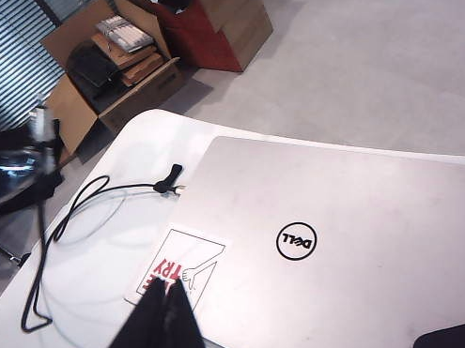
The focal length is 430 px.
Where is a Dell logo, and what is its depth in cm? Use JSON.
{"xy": [296, 239], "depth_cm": 41.4}
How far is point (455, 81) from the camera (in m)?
1.31
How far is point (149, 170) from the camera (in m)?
0.60
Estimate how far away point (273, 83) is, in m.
1.68
